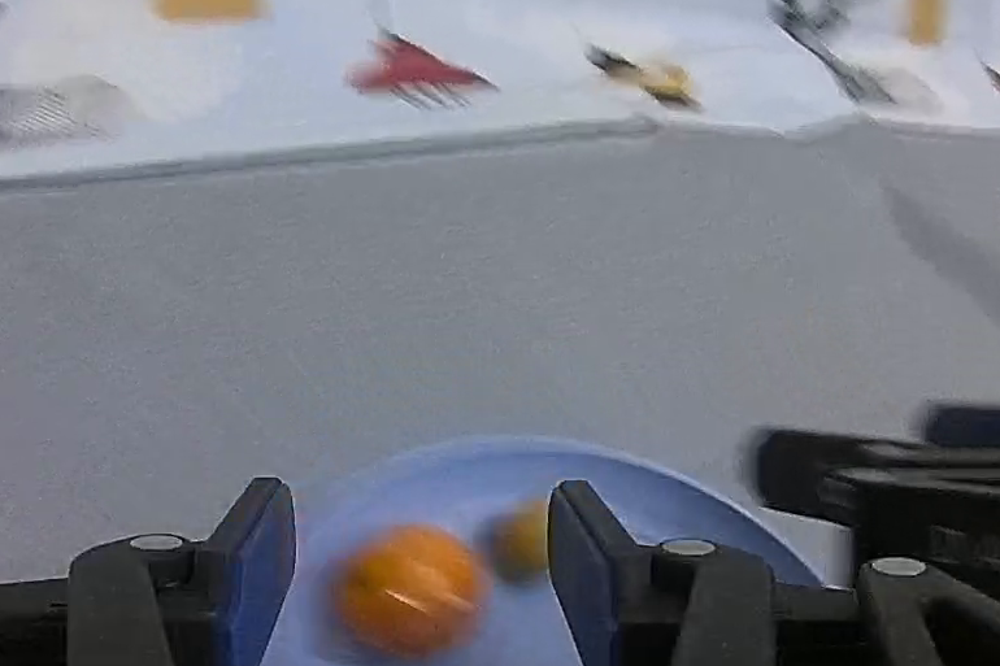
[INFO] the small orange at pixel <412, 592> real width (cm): 3.9
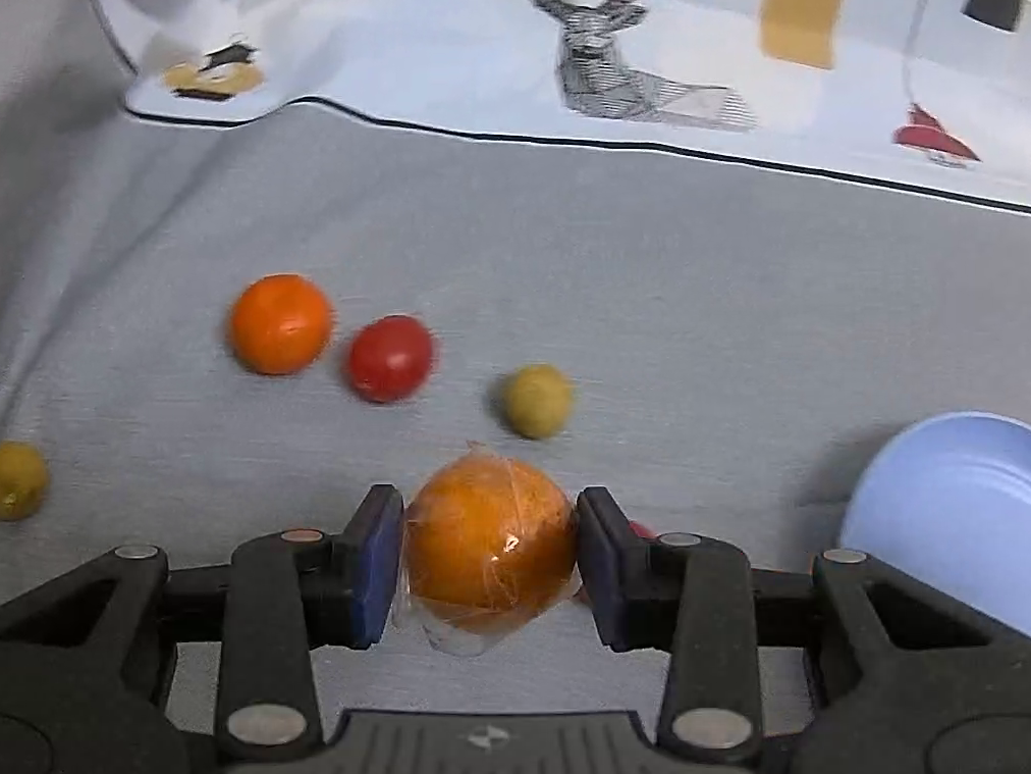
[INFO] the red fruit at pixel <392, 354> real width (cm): 3.1
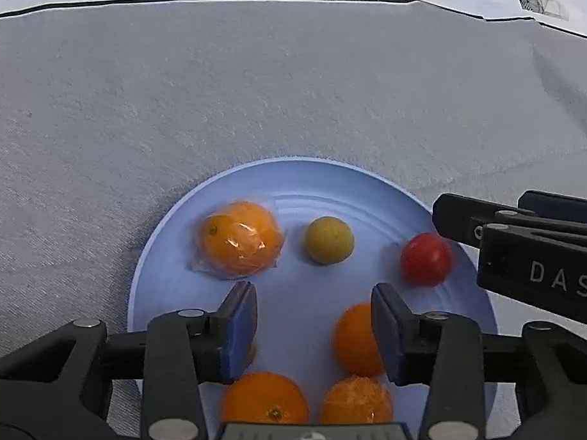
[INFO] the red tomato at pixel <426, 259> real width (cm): 3.0
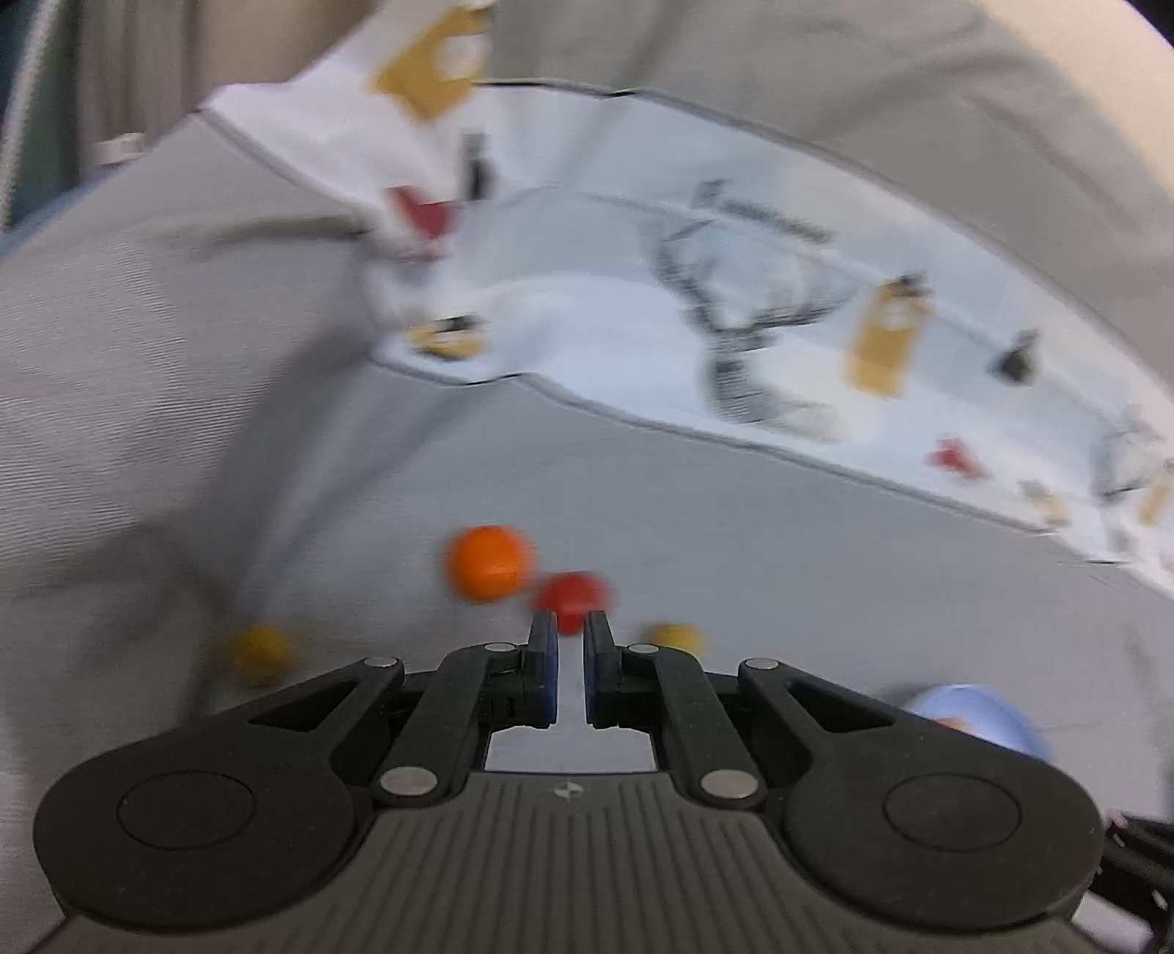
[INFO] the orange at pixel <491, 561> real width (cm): 4.3
